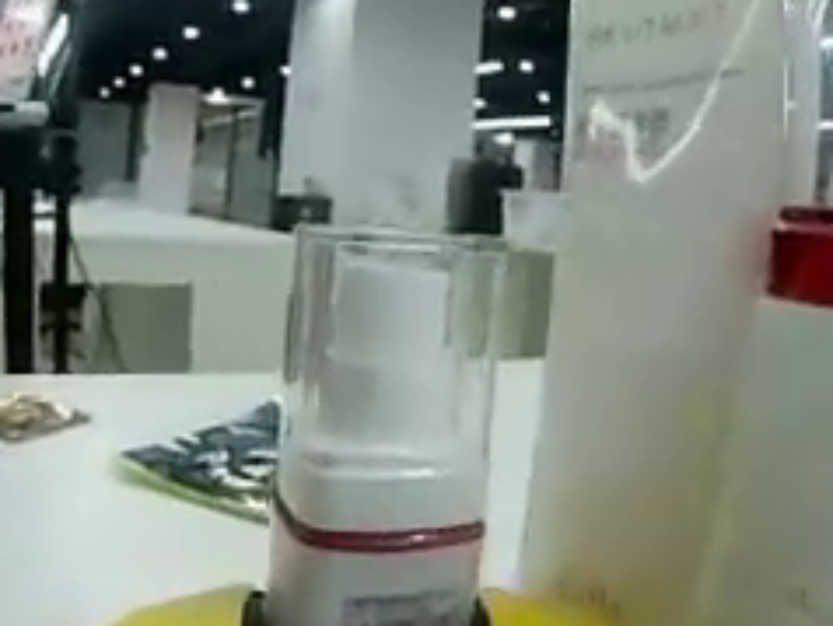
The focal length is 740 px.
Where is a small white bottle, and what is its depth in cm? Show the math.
Location: (390, 354)
Endpoints: (274, 547), (477, 563)
Span in pixels = sqrt((477 - 274)^2 + (563 - 547)^2) = 204 px
True span ≈ 2.9 cm
Depth = focal length * true span / span in pixels = 740 * 2.9 / 204 = 10.5 cm
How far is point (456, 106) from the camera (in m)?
4.87
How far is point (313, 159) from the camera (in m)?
4.80
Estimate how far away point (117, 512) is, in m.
0.27
